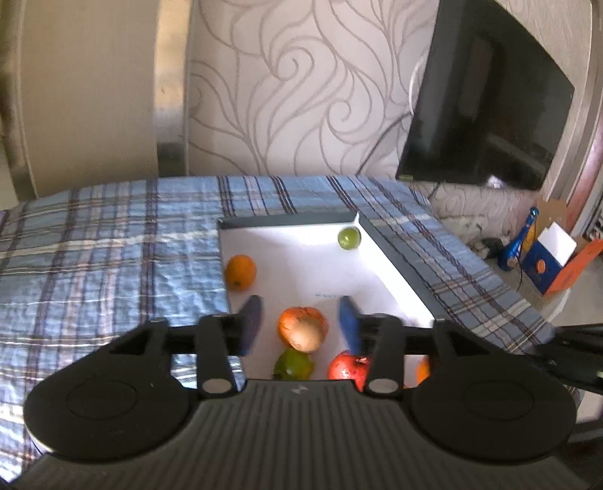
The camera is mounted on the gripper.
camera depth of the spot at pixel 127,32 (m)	0.289
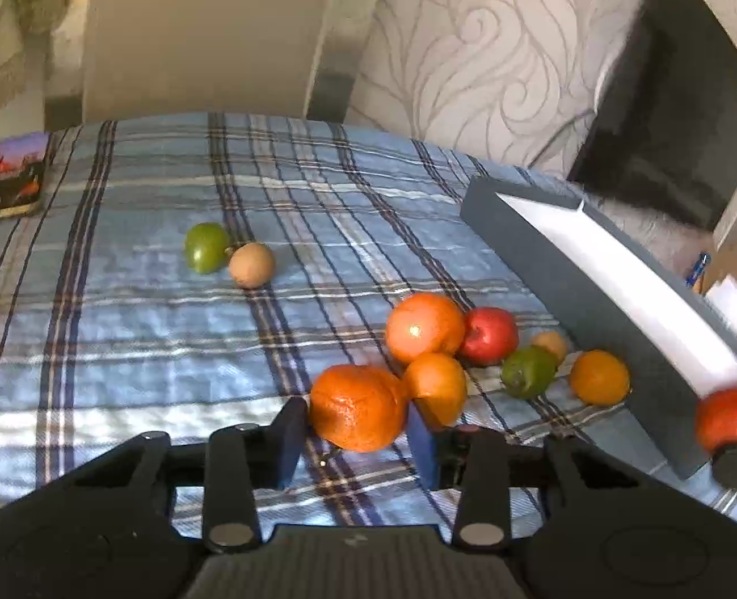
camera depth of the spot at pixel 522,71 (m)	0.617
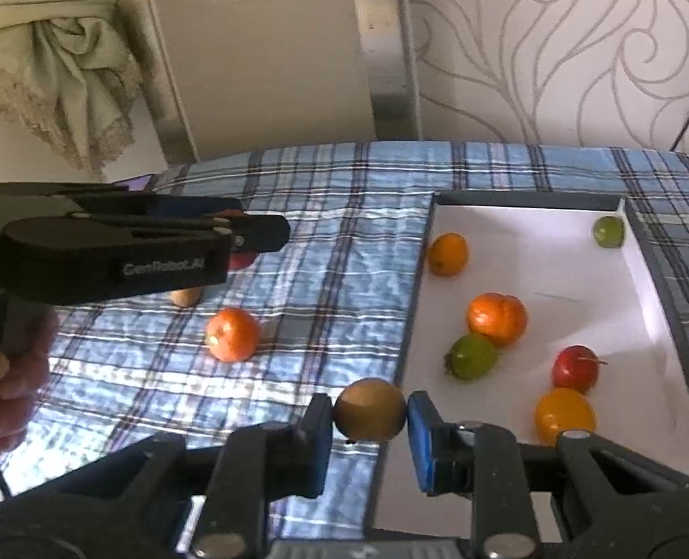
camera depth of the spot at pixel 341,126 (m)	0.645
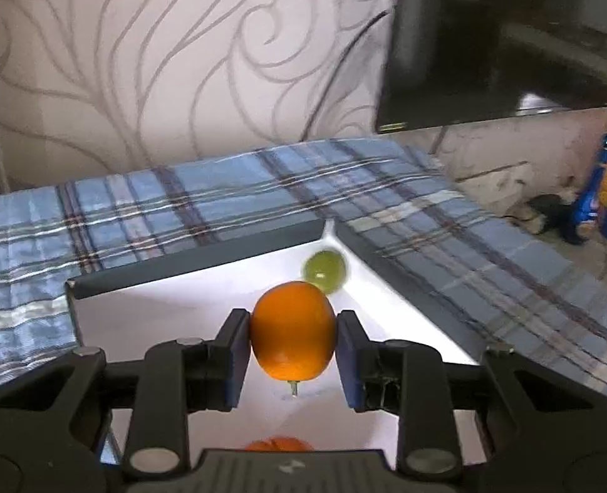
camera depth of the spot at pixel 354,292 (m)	0.298
